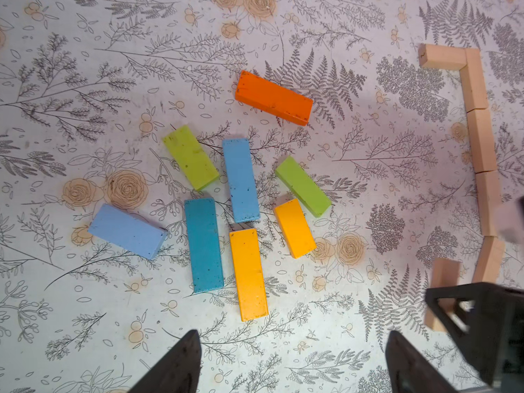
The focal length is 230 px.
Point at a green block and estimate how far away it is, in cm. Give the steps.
Pixel: (291, 174)
Edges: (282, 163), (324, 211)
Apparent span = sqrt((324 - 282)**2 + (211 - 163)**2) = 64 px
Actual span ~ 7.3 cm
Distance = focal length * actual span / apparent span = 230 * 7.3 / 64 = 26.2 cm
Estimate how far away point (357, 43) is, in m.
0.320
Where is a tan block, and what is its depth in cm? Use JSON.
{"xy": [446, 57], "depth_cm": 34.3}
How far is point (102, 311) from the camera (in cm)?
22.6
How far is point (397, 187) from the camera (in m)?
0.321
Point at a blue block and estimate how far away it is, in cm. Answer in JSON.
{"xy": [117, 227], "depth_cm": 22.1}
